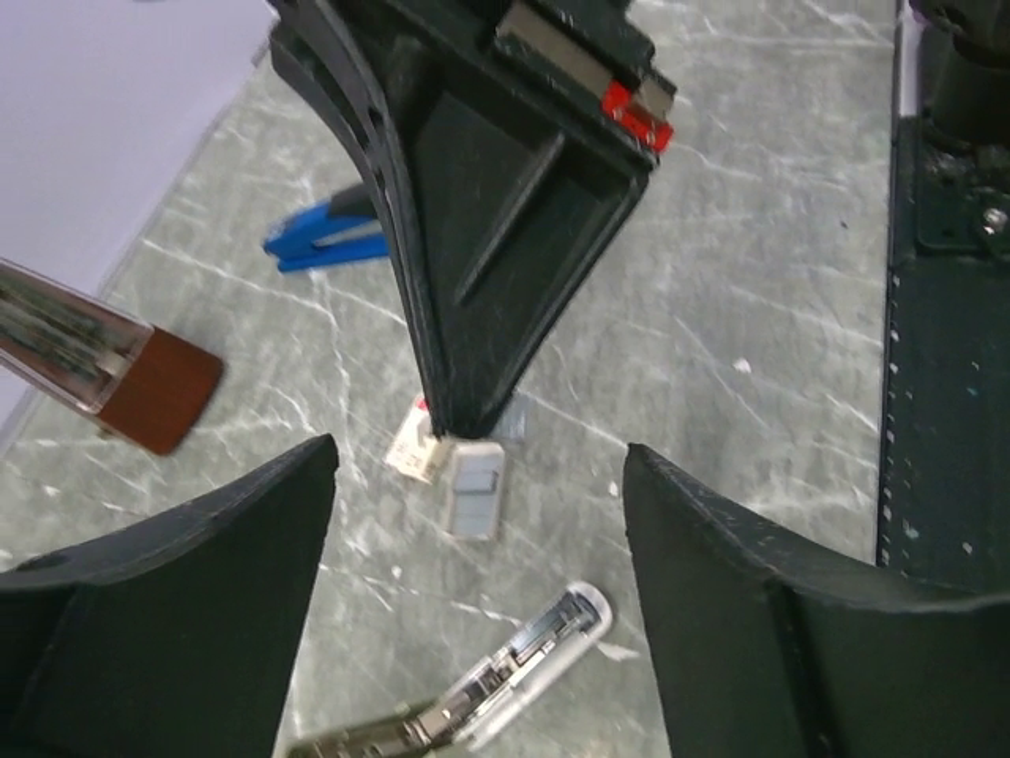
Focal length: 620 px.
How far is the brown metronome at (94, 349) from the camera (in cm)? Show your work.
Actual size ≈ 7.6 cm
Edge pixels: (68, 405), (114, 310)
Size in pixels = √((114 - 68)² + (405 - 310)²) = 106 px
Depth = focal length × actual size / size in pixels = 620 × 7.6 / 106 = 44.5 cm
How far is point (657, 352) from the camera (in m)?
0.39
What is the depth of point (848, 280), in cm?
37.0
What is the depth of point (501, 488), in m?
0.38
